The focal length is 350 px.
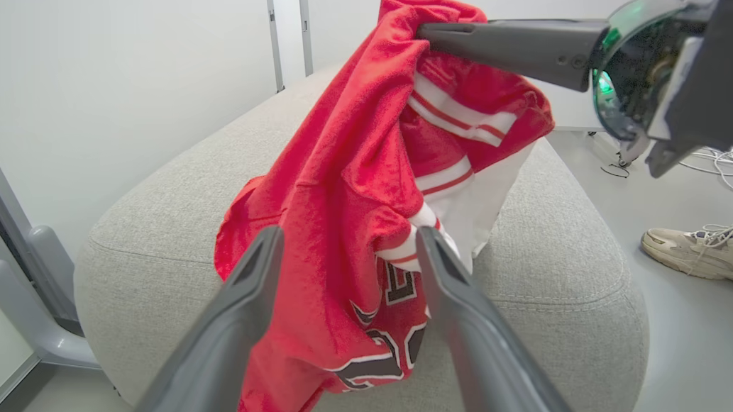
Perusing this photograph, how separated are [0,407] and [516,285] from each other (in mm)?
769

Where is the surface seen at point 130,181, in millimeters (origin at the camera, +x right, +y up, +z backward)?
(-470, 48, -676)

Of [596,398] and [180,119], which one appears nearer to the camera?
[596,398]

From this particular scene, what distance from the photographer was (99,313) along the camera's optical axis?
32.0 centimetres

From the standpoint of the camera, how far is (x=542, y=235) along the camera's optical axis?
28.4 cm

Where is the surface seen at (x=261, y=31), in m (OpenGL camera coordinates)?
(-0.365, 0.608, -1.203)

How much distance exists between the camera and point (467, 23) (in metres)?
0.15

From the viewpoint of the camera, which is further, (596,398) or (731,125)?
(596,398)

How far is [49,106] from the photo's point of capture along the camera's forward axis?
1.653ft

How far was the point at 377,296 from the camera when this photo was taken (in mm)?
163

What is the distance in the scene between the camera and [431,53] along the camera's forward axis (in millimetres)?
165

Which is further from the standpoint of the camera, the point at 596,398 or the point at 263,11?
the point at 263,11

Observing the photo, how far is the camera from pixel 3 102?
440mm

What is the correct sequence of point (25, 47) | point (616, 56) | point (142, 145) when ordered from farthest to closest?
point (142, 145), point (25, 47), point (616, 56)

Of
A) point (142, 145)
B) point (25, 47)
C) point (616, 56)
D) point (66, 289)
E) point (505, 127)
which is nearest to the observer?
point (616, 56)

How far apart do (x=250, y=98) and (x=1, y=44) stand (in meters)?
0.75

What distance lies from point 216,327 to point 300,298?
9.2 cm

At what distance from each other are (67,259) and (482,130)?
0.67 meters

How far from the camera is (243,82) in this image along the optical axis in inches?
43.54

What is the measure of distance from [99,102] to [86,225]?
0.715 ft

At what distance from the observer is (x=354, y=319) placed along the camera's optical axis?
0.17m

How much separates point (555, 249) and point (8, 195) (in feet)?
2.21

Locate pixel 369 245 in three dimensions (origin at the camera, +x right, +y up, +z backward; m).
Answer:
(0.001, -0.016, -0.144)
